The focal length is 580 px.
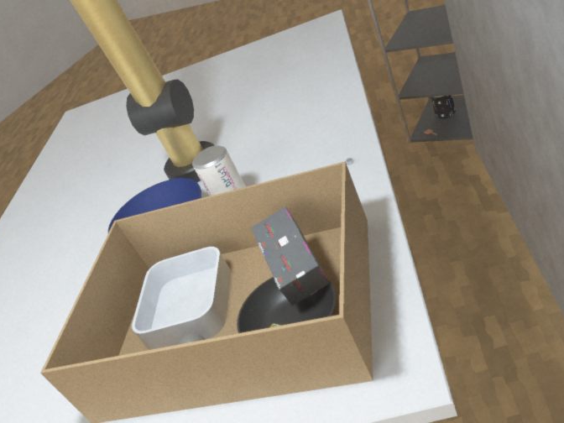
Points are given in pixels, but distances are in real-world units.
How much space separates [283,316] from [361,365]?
0.572 ft

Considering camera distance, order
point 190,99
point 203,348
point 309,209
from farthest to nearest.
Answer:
point 190,99, point 309,209, point 203,348

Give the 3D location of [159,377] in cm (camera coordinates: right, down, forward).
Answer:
(-15.2, 20.6, 73.2)

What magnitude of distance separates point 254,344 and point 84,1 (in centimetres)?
67.9

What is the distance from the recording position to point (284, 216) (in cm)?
85.7

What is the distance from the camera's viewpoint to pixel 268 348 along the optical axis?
0.677 metres

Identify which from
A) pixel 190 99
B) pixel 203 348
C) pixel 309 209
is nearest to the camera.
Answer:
pixel 203 348

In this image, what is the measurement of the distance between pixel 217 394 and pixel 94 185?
80.5 centimetres

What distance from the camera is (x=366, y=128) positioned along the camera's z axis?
1145 mm

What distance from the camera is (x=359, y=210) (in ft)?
2.893

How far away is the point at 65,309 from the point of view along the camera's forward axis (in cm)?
105.2

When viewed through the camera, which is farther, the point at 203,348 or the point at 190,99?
the point at 190,99

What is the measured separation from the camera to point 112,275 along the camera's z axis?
931 mm

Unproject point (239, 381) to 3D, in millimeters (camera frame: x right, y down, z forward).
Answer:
(-52, 209, 723)

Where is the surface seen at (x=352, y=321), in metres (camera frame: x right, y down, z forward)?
(0.082, 0.126, 0.671)

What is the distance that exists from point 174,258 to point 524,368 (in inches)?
33.94

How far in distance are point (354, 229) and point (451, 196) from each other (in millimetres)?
1147

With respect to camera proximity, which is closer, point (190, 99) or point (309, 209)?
point (309, 209)

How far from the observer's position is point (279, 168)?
3.775 ft

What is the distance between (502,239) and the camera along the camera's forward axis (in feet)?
5.394

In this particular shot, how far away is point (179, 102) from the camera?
3.789 feet

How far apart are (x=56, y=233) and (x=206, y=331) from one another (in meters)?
0.590
